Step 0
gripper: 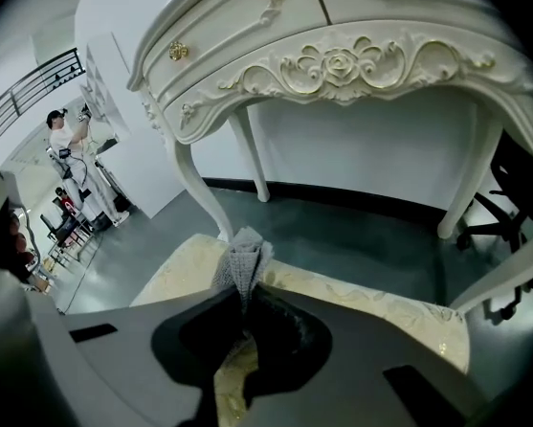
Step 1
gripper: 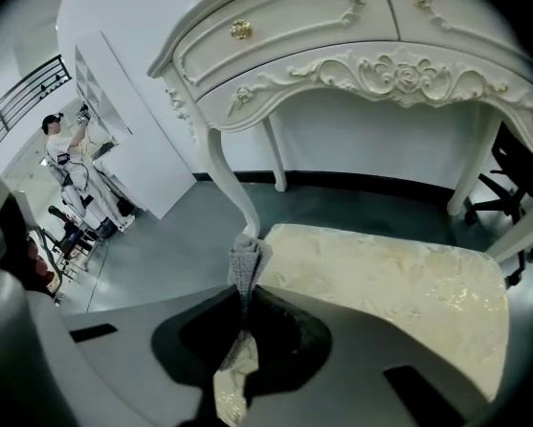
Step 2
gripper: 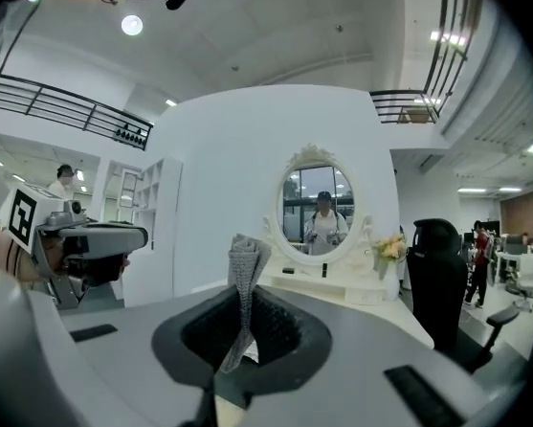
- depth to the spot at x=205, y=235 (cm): 123.5
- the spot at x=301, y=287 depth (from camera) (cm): 71.5
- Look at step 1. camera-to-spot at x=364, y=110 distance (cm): 45.1
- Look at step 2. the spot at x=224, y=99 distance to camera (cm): 142.1
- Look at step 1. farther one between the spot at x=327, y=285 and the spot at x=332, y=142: spot at x=332, y=142
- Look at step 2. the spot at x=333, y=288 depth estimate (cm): 63.5
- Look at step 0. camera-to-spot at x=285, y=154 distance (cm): 69.0
